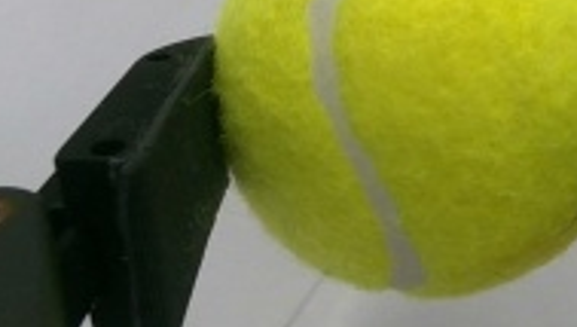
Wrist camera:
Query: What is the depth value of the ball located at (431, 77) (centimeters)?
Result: 6.8 cm
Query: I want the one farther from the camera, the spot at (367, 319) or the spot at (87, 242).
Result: the spot at (367, 319)
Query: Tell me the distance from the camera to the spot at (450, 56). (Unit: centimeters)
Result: 6.7 cm
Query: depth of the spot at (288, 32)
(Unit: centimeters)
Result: 7.3 cm
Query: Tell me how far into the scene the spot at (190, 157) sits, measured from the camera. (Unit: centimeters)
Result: 8.1 cm
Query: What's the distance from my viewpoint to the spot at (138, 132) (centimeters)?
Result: 7.2 cm
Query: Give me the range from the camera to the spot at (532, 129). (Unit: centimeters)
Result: 6.8 cm
